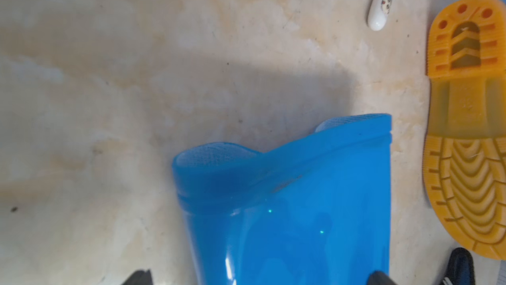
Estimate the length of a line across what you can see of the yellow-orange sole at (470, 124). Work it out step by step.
Physical size ≈ 22.9 cm
Opposite edges: (452, 4), (491, 258)
Apparent size = √((491 − 452)² + (258 − 4)²) = 257 px
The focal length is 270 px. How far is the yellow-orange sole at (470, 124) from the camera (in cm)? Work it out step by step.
Distance = focal length × physical size / apparent size = 270 × 22.9 / 257 = 24.1 cm
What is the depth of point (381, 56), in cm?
22.6
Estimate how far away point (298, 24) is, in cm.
17.0
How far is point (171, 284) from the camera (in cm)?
13.8
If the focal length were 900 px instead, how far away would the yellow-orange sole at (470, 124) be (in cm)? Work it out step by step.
Distance = focal length × physical size / apparent size = 900 × 22.9 / 257 = 80.2 cm
